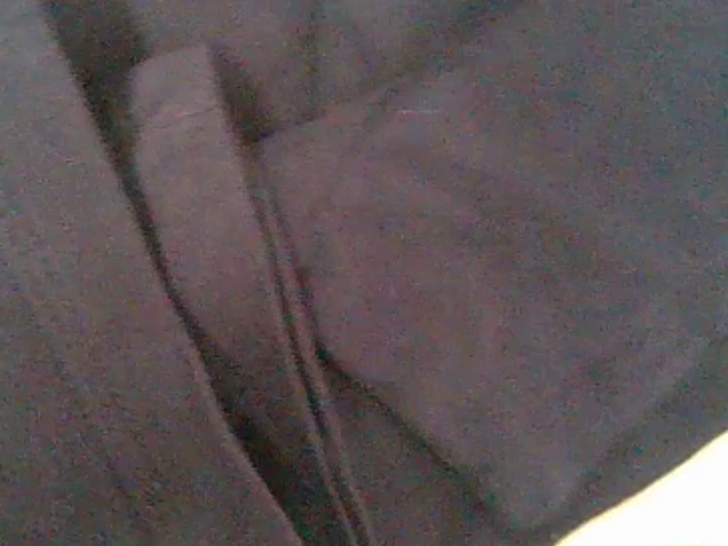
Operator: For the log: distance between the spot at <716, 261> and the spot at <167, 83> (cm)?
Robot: 14.4 cm
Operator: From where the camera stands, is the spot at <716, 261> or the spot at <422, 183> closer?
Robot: the spot at <422, 183>
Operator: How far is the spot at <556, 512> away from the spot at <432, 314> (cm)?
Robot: 6.9 cm
